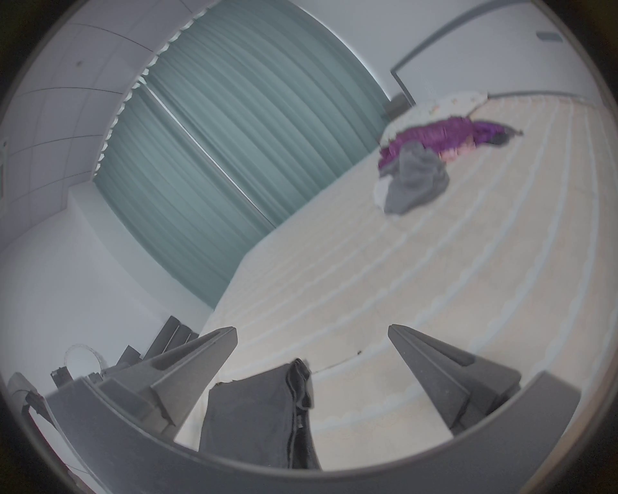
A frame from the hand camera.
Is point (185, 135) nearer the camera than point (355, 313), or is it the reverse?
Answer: point (355, 313)
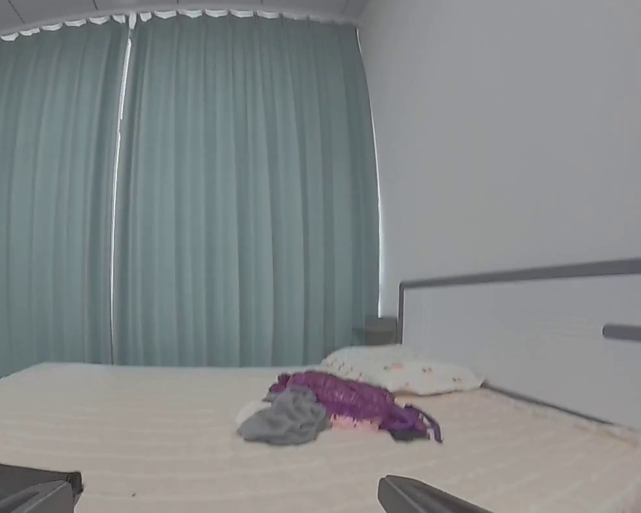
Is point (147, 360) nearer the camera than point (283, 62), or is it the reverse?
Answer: point (147, 360)
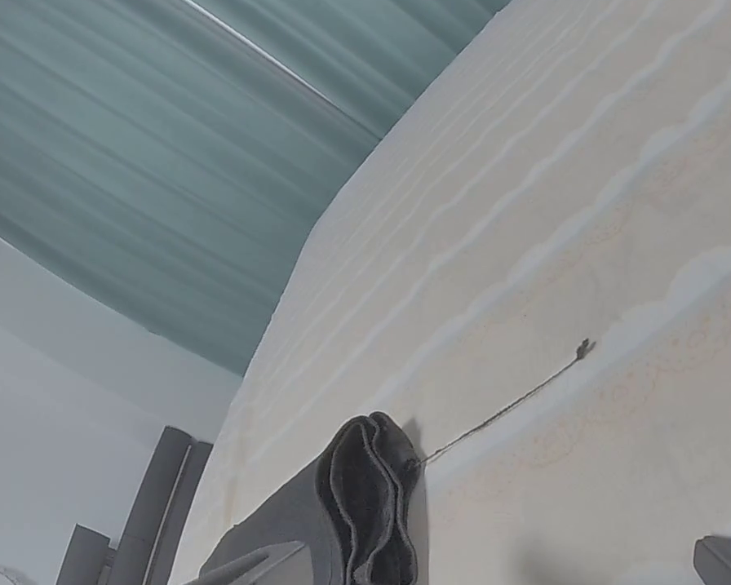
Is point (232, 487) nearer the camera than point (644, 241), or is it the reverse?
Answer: point (644, 241)
